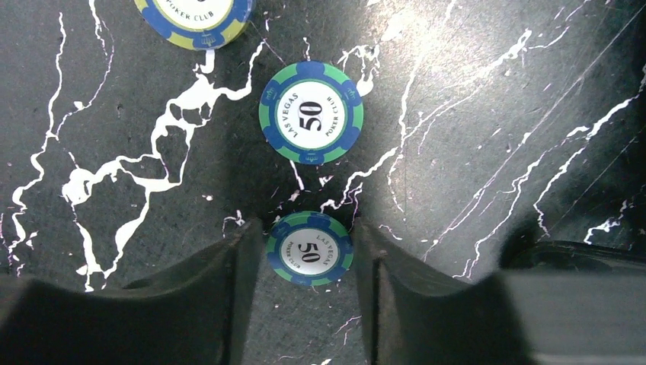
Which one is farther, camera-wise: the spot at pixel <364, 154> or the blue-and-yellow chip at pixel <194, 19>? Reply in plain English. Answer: The spot at pixel <364, 154> sits farther back.
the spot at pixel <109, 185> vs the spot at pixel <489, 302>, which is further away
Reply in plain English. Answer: It's the spot at pixel <109, 185>.
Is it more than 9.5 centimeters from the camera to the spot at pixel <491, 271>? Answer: Yes.
